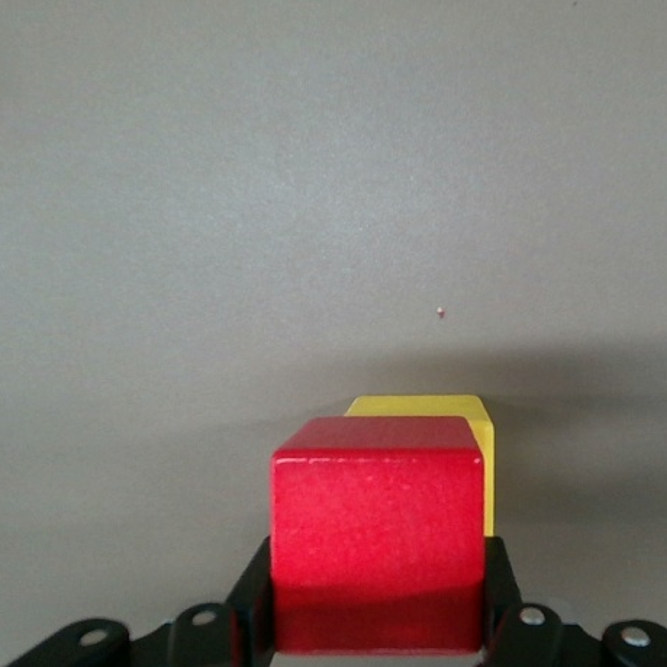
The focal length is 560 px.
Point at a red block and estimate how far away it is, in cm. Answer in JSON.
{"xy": [376, 496], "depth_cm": 12.7}
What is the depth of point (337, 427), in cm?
15.3
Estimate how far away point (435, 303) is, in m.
0.22
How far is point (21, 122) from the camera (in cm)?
21.3
